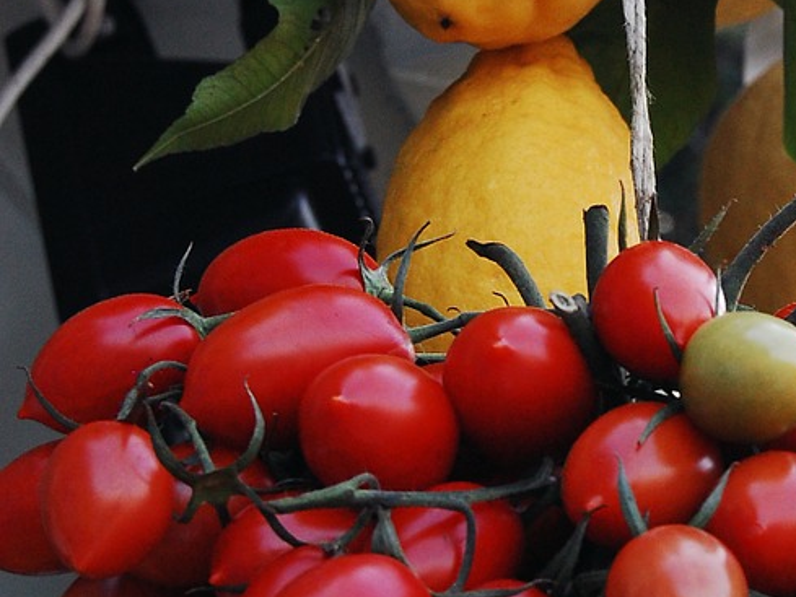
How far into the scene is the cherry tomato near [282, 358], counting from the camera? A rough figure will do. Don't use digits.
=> forty-two centimetres
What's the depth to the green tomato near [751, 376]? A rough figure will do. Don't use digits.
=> forty centimetres
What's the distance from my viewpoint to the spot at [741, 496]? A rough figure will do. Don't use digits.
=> forty centimetres
